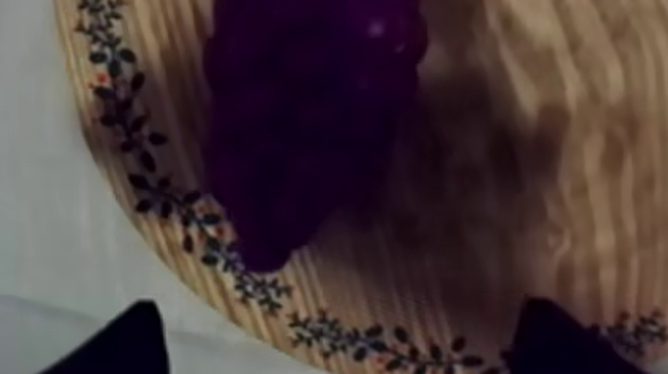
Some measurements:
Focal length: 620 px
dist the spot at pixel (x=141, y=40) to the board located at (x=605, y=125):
6.6 inches.
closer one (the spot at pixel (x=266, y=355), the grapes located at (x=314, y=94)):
The grapes located at (x=314, y=94).
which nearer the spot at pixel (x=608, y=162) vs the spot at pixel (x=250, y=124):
The spot at pixel (x=250, y=124).
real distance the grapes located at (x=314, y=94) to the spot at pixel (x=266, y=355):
5.5 inches.
